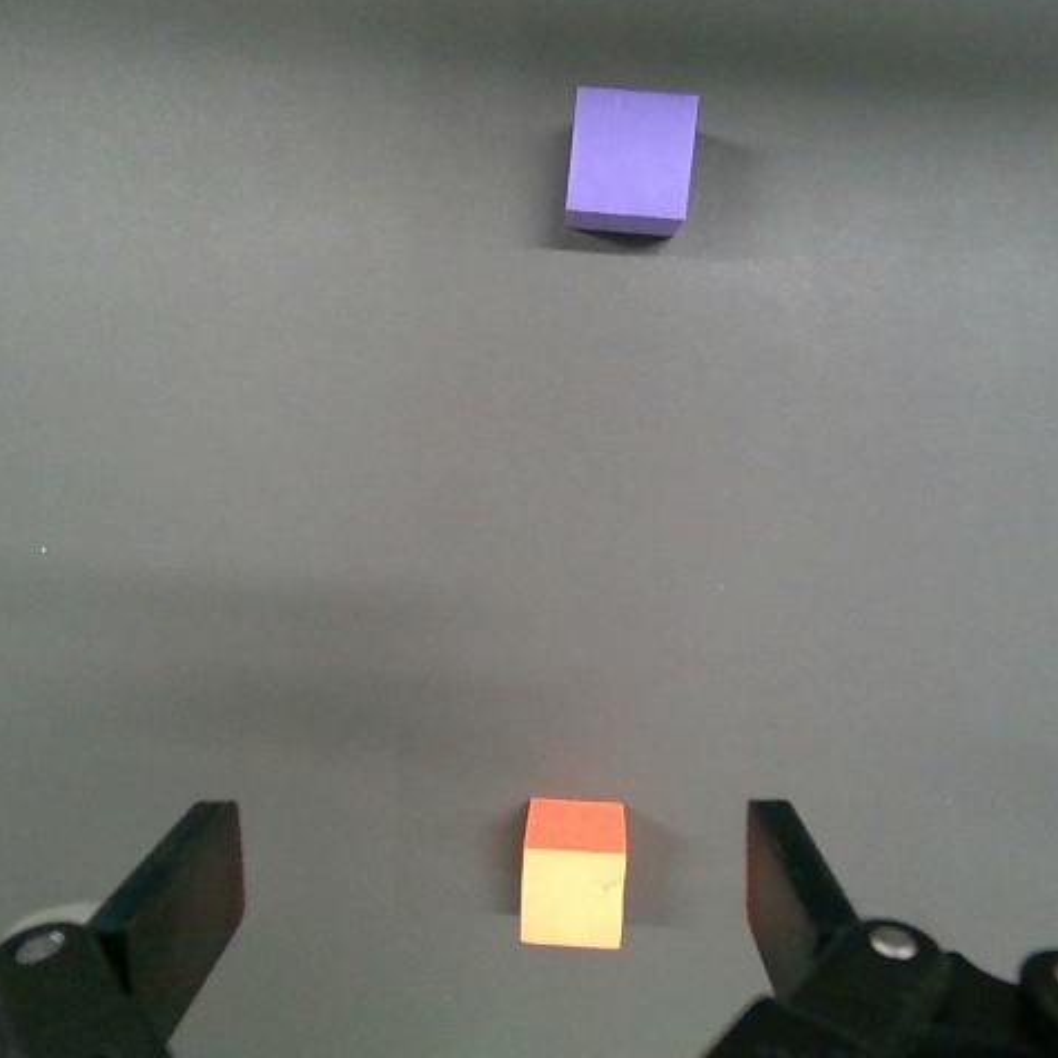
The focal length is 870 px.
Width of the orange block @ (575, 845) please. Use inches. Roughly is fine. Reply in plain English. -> Just about 2 inches.
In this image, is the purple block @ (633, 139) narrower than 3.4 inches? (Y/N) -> Y
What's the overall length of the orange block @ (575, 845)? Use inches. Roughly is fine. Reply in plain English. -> Around 3 inches long.
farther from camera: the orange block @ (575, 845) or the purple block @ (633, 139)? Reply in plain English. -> The farther one is the orange block.
